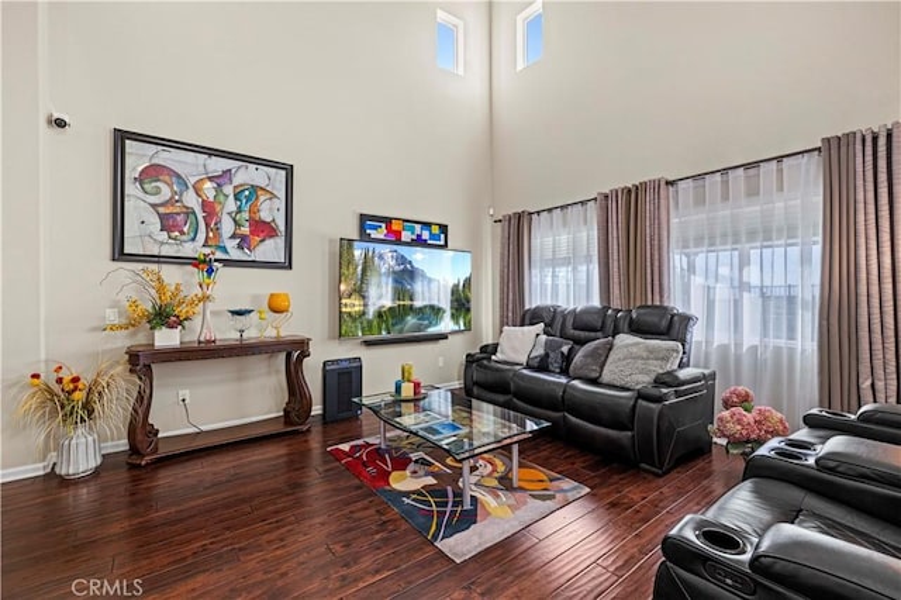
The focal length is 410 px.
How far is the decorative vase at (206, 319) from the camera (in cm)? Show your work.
Endpoints: (206, 301), (206, 343)
Physical size ≈ 33.4 cm
Size in pixels = 343 - 301 = 42 px
Distance from the camera = focal length · physical size / size in pixels = 410 · 33.4 / 42 = 326.0 cm
